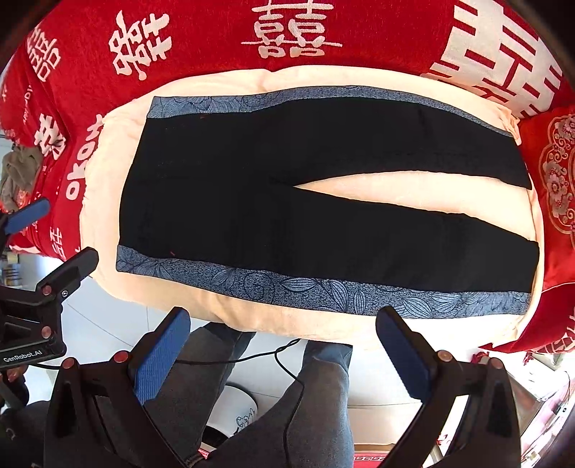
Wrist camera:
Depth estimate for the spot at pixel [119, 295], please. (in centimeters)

39.6 cm.

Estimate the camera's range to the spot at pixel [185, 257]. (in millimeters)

324 mm.

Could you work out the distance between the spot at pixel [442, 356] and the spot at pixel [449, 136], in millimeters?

361 mm.

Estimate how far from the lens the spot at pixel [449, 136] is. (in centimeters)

25.6 cm.

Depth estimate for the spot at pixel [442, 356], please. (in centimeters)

6.5 cm.

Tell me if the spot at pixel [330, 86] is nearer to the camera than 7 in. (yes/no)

No.

